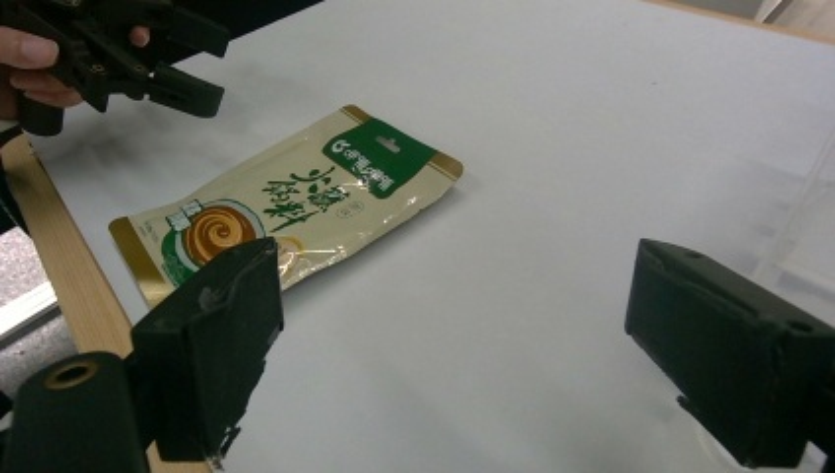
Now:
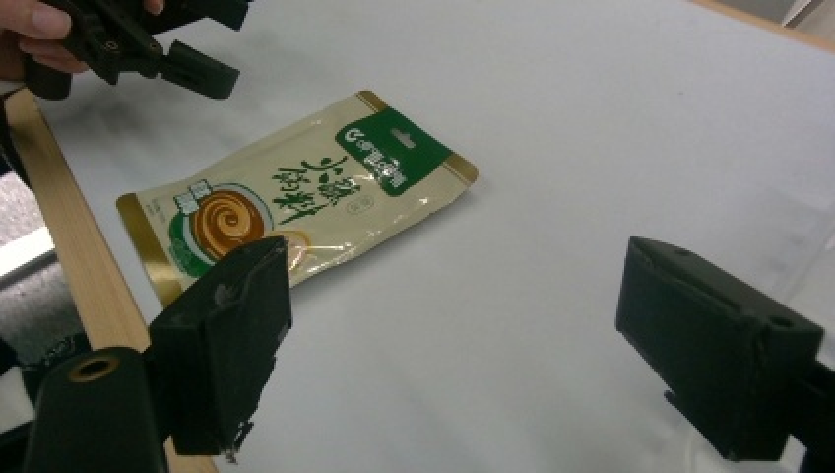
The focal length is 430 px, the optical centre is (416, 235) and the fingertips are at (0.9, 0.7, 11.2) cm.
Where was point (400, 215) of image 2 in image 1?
[390, 216]
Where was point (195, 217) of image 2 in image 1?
[187, 233]
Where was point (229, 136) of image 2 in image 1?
[219, 158]
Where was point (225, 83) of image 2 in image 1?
[211, 102]
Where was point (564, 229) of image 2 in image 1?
[552, 217]
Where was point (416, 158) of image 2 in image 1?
[402, 161]
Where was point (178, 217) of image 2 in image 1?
[170, 235]
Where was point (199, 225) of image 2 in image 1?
[192, 240]
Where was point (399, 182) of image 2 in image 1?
[387, 184]
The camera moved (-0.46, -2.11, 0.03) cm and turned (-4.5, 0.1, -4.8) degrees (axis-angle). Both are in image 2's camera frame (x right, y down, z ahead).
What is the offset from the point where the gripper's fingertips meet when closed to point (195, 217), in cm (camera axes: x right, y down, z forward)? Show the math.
Same point in image 1: (187, 233)
Lens distortion: small
Corrected for the turn = (187, 233) rotated by (4.5, -0.1, 4.8) degrees = (187, 180)
Parallax in y = 180 - 217 = -37 px
Pixels from centre = 180 - 235 = -55 px
Depth = (focal length · move down - pixels from centre · move ahead) / parallax = (430 · (-2.11) - (-55) · 0.03) / (-37) = (-907.3 - (-1.65)) / (-37) = -905.65 / (-37) = 24.5 cm
Right of the camera = (x - centre x) · depth / focal length = (195 - 416) · 24.5 / 430 = -12.6 cm
Down from the camera = (y - centre y) · depth / focal length = (217 - 235) · 24.5 / 430 = -1.0 cm
Offset = (right, down, depth) - fingertips = (-12.6, -1.0, 24.5) - (0.9, 0.7, 11.2) = (-13.5, -1.7, 13.3) cm
Between the fingers? no
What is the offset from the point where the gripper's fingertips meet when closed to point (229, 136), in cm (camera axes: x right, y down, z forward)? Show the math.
Same point in image 1: (219, 158)
Lens distortion: small
Corrected for the turn = (219, 158) rotated by (4.5, -0.1, 4.8) degrees = (223, 106)
Parallax in y = 106 - 136 = -30 px
Pixels from centre = 106 - 235 = -129 px
Depth = (focal length · move down - pixels from centre · move ahead) / parallax = (430 · (-2.11) - (-129) · 0.03) / (-30) = (-907.3 - (-3.87)) / (-30) = -903.43 / (-30) = 30.1 cm
Right of the camera = (x - centre x) · depth / focal length = (229 - 416) · 30.1 / 430 = -13.1 cm
Down from the camera = (y - centre y) · depth / focal length = (136 - 235) · 30.1 / 430 = -6.9 cm
Offset = (right, down, depth) - fingertips = (-13.1, -6.9, 30.1) - (0.9, 0.7, 11.2) = (-14.0, -7.6, 18.9) cm
Between the fingers? no
